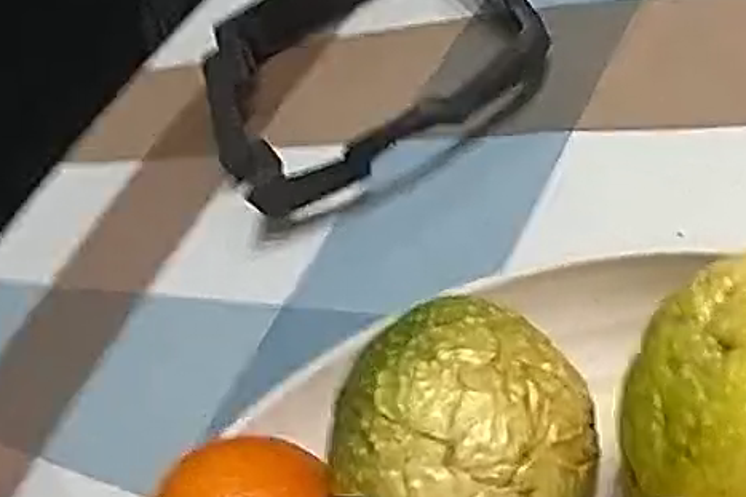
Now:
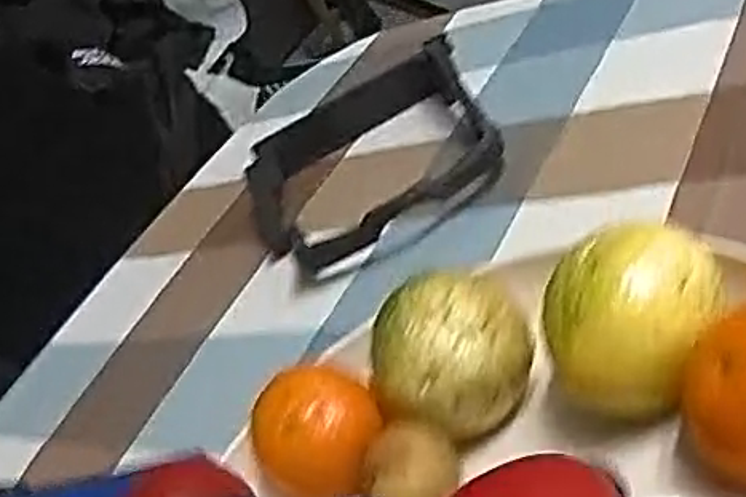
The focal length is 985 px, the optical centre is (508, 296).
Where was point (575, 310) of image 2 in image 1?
[679, 440]
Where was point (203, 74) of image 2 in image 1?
out of view
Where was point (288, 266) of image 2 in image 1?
[251, 201]
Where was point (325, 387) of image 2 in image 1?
[255, 491]
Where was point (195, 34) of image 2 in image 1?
out of view
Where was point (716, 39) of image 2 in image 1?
out of view
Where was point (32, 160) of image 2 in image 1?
out of view
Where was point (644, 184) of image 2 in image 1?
out of view
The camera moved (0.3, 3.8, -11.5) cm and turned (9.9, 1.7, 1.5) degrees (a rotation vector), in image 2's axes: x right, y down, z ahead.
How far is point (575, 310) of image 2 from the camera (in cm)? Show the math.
Same point in image 1: (679, 440)
Lens distortion: small
With the camera's turn undone = (679, 440) rotated by (-9.9, -1.7, -1.5) degrees = (661, 615)
Shift in y = 615 − 310 = 305 px
Pixels from centre = 615 − 296 = 319 px
Depth = (focal length × move down − pixels from centre × move ahead) / shift = (985 × 3.8 − 319 × (-11.5)) / 305 = (3743 − (-3668.5)) / 305 = 7411.5 / 305 = 24.3 cm
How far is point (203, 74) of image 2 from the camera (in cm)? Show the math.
Same point in image 1: out of view, so can't triangulate
Depth ≈ 95.1 cm
